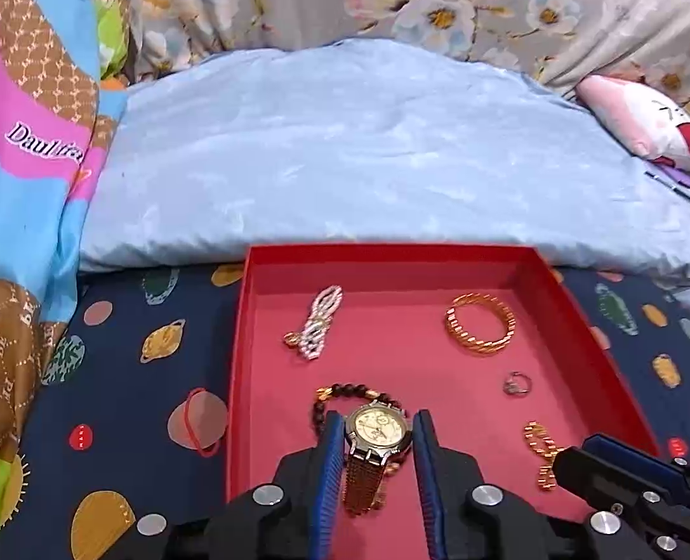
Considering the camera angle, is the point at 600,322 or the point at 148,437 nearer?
the point at 148,437

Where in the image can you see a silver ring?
(517, 384)

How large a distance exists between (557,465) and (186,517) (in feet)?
0.63

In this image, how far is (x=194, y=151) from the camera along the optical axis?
431 millimetres

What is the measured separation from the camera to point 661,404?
24.3cm

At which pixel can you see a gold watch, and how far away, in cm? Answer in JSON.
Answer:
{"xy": [376, 431], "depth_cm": 11.9}

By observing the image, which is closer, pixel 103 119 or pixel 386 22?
pixel 103 119

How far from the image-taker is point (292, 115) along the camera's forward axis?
0.55 m

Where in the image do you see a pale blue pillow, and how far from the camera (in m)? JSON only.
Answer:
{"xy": [376, 149], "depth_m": 0.471}

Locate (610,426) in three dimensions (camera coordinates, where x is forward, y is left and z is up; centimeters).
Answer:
(20.4, -17.8, -9.5)

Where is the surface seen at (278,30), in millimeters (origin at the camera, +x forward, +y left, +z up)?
(872, 185, 662)

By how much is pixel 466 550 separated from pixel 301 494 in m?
0.04

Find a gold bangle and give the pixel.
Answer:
(481, 323)

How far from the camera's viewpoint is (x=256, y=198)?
0.36 metres

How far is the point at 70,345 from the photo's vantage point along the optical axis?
0.27m

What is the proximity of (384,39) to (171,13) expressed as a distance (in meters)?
0.57

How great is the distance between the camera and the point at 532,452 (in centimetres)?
21.6

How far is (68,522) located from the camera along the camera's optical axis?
158 mm

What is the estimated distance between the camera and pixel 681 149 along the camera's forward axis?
69.9cm

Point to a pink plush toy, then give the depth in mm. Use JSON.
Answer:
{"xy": [662, 123], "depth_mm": 698}

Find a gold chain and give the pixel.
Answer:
[538, 437]

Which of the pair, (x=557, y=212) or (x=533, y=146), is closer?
(x=557, y=212)

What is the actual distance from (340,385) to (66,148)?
409mm
